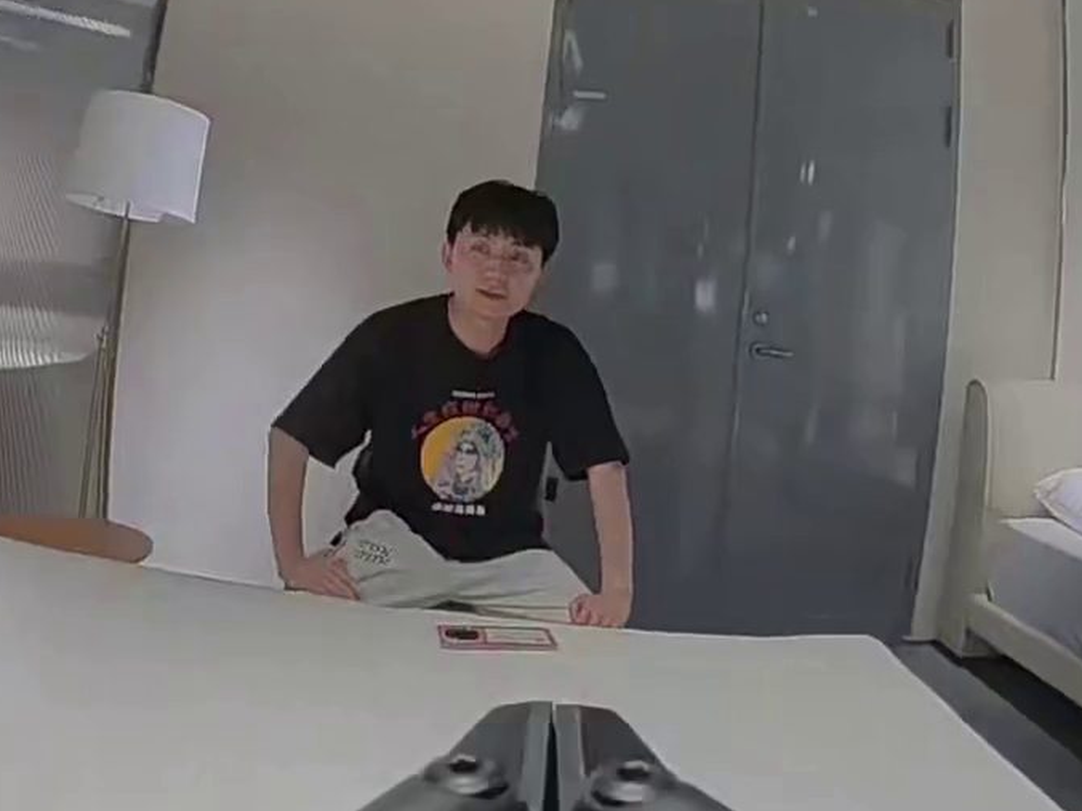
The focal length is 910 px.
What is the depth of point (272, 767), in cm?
76.0
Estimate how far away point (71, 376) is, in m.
2.547
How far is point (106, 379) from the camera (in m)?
2.805
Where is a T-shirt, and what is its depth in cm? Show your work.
Position in the image: (455, 429)
Endpoints: (358, 519), (561, 326)
Apparent size = √((561 − 358)² + (519 − 326)²) = 280 px
Physical size ≈ 54.3 cm
Distance from the camera = focal length × physical size ÷ apparent size = 910 × 54.3 ÷ 280 = 176.5 cm
